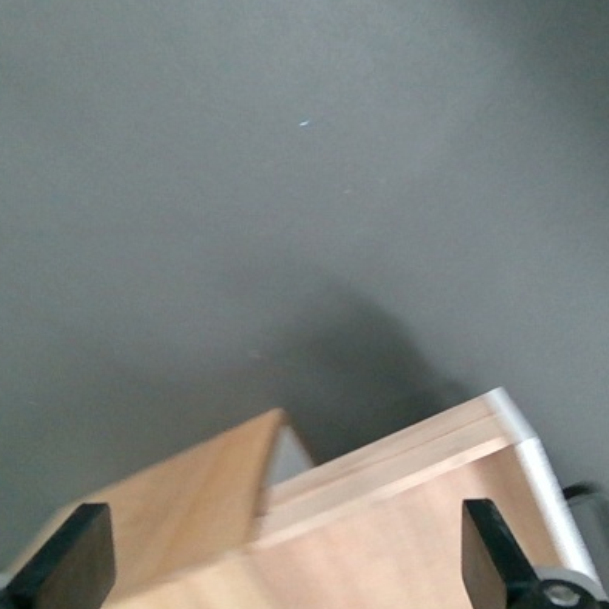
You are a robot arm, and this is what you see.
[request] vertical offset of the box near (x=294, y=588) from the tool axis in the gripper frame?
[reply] Down 17.3 cm.
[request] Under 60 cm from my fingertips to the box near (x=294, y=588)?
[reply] Yep.
